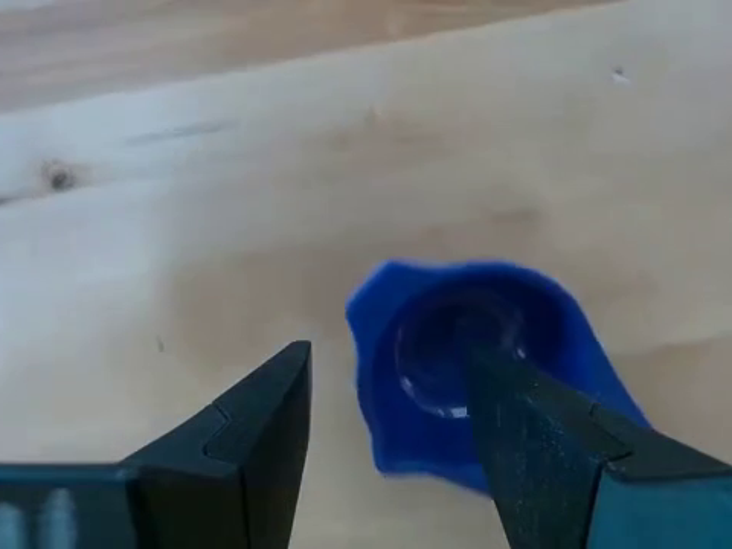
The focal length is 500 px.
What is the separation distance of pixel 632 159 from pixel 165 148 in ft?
0.372

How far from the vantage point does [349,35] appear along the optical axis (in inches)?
4.41

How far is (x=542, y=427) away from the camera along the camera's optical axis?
7.3 centimetres

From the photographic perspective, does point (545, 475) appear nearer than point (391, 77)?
Yes

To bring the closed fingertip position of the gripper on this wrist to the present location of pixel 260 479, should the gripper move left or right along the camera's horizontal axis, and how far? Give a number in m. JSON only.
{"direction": "left", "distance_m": 0.020}

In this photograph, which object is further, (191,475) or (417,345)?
(417,345)

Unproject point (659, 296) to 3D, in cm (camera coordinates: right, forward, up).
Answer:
(7.8, 13.3, -0.6)

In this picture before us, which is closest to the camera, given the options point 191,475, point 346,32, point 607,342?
point 191,475

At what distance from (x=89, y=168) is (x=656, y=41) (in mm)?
137

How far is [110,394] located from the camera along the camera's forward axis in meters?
0.132

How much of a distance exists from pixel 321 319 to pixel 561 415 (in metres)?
0.071

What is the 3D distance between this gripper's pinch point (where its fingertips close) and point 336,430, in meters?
0.040

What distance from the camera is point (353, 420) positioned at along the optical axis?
138 mm

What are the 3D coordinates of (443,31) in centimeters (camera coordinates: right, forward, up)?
(1.7, 11.3, 5.5)

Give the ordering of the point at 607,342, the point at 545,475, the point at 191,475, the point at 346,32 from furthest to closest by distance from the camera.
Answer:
1. the point at 607,342
2. the point at 346,32
3. the point at 545,475
4. the point at 191,475

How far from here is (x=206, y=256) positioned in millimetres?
124

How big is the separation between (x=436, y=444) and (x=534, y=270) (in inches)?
2.00

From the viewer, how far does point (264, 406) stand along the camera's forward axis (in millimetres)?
73

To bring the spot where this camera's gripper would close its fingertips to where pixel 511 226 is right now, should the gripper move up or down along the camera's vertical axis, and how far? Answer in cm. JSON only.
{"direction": "up", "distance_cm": 3.2}

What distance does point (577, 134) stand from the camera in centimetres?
12.1

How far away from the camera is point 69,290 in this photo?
12.4cm

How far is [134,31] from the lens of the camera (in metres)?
0.109

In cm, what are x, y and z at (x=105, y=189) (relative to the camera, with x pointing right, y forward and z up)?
(-6.3, 11.8, 2.1)

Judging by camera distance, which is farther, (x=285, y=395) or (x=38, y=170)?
(x=38, y=170)

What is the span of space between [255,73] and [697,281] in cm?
12.4

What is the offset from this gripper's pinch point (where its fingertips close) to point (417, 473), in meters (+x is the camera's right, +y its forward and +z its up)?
(0.006, 0.009, -0.028)
